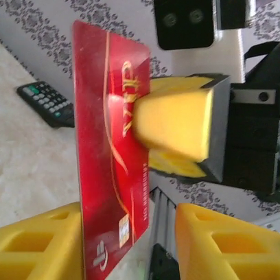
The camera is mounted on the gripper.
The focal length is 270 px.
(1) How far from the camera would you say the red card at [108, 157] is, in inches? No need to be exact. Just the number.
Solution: 4
